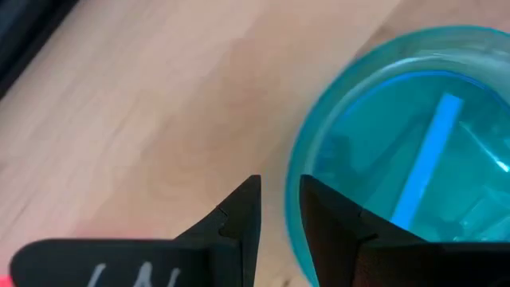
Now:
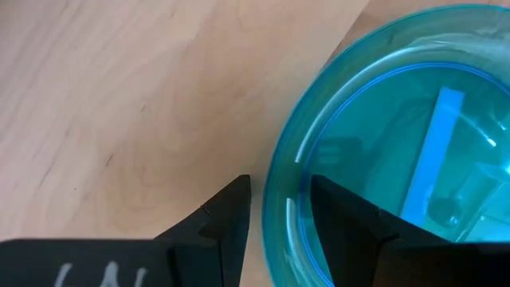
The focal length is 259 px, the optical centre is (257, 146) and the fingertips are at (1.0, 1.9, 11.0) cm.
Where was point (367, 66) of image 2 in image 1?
[378, 71]
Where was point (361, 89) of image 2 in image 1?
[369, 92]
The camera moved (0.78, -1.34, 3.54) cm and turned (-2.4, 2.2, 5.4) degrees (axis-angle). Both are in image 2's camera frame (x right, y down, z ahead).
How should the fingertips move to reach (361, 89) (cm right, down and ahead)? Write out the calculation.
Same point in image 1: (369, 92)
Lens distortion: small, but the point shifts too little to triangulate reliably
Depth ≈ 9.3 cm
Right of the camera = (x - centre x) × depth / focal length = (361 - 257) × 9.3 / 259 = 3.7 cm
Down from the camera = (y - centre y) × depth / focal length = (89 - 146) × 9.3 / 259 = -2.0 cm
From the fingertips = (right, down, depth) - fingertips = (3.7, -2.0, 9.3) - (1.0, 1.9, 11.0) = (2.7, -3.9, -1.7) cm
Between the fingers? no
